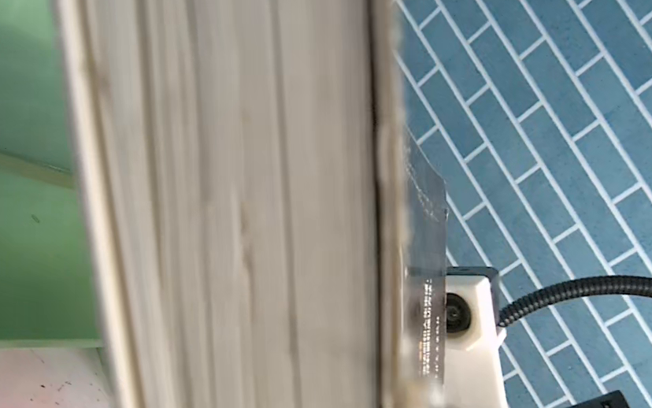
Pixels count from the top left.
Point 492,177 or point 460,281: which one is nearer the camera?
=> point 460,281
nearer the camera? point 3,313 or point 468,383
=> point 468,383
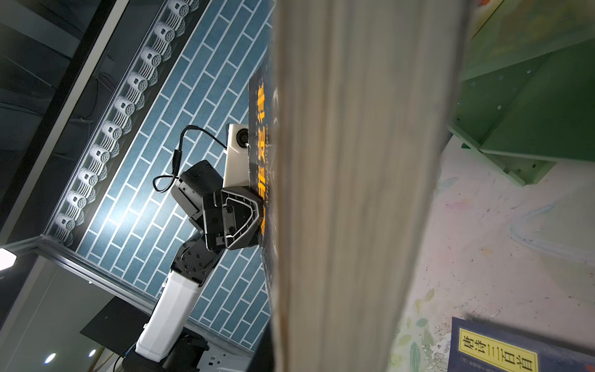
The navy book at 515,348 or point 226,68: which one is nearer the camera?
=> the navy book at 515,348
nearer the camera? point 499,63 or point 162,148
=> point 499,63
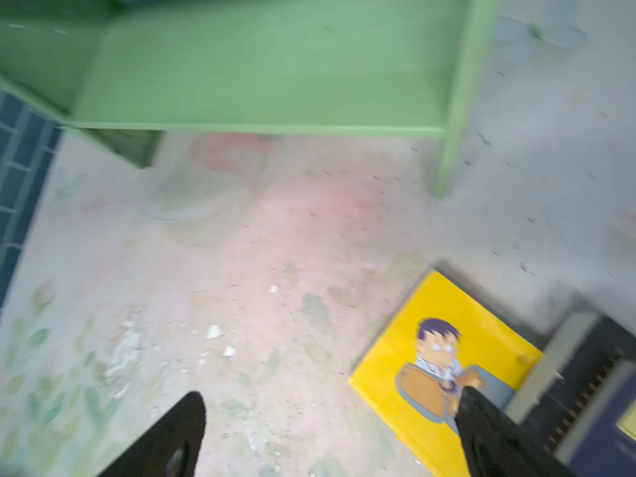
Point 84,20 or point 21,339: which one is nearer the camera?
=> point 84,20
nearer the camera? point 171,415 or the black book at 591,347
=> point 171,415
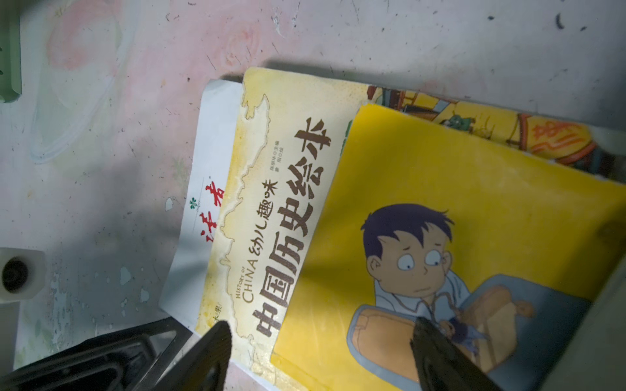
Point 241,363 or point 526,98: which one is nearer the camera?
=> point 526,98
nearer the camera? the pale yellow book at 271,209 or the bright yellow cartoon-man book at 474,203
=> the bright yellow cartoon-man book
